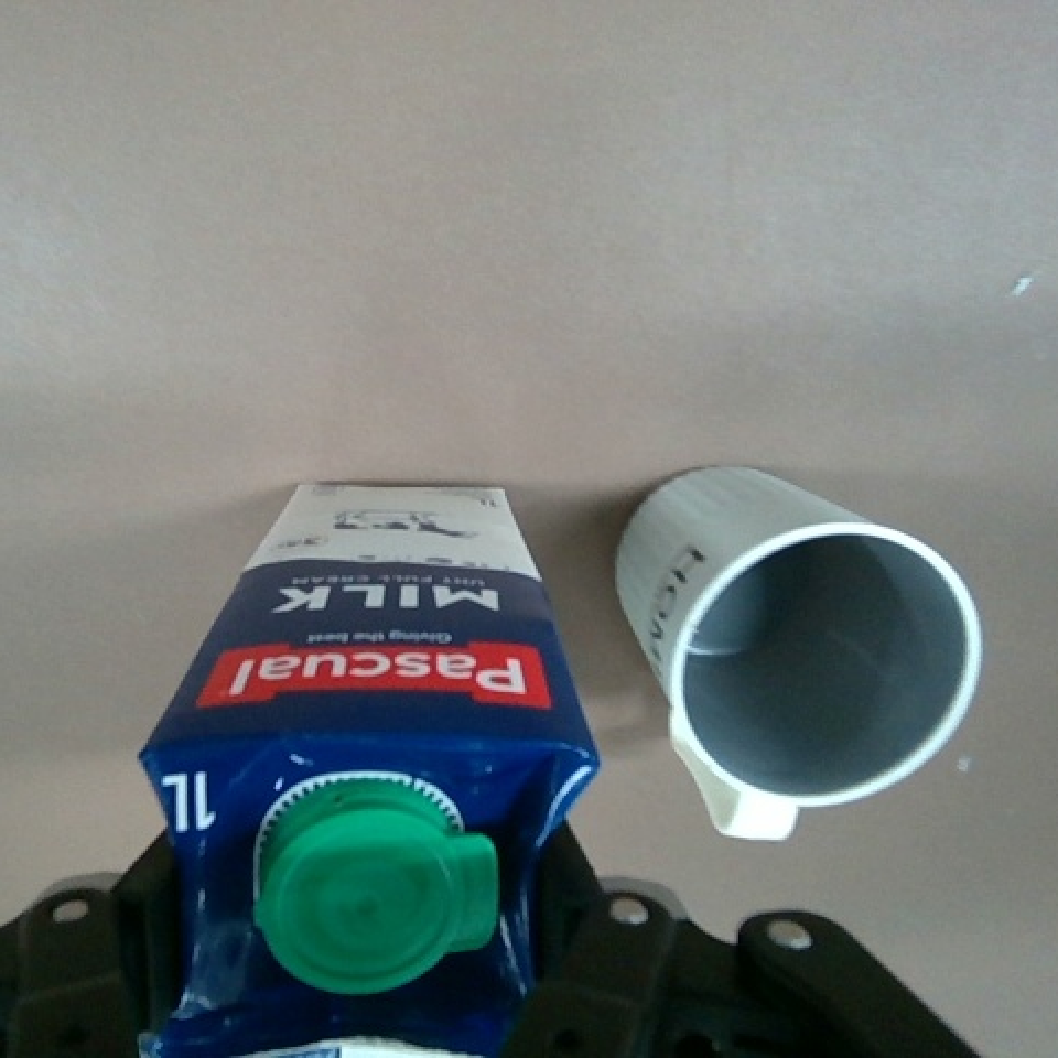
- In this image, is the green cap near (371, 891) narrower than 1.5 cm? Yes or no?
- No.
- How much distance separates the camera from the milk near (366, 728) in cm? Reply in plain English.
- Maybe 12.4 cm.
- What distance is there between the green cap near (371, 891) and the milk near (366, 728) in cm? Reply in plain English.
- Looks like 2.2 cm.
- Camera distance of the green cap near (371, 891) in cm? Reply in plain English.
- Around 11.7 cm.
